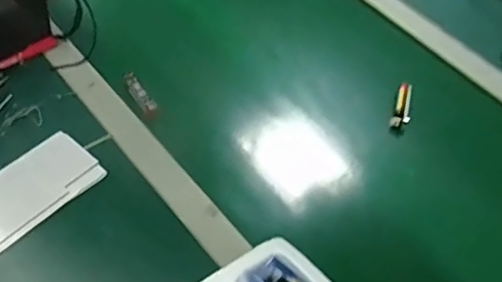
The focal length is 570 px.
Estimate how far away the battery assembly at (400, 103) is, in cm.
71.7
